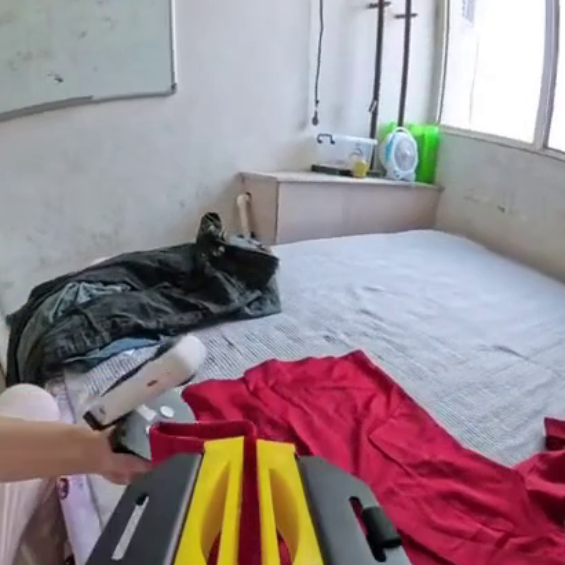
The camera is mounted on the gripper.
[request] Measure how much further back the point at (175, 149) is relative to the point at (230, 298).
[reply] 2.8 feet
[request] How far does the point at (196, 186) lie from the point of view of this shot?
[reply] 6.2 feet
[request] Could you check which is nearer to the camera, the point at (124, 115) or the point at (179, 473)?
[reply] the point at (179, 473)
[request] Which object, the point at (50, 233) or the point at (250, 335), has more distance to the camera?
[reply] the point at (50, 233)
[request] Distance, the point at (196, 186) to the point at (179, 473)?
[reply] 6.3 feet
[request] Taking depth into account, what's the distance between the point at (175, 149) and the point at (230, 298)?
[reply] 3.7 feet
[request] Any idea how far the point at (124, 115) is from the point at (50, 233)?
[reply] 2.0 feet
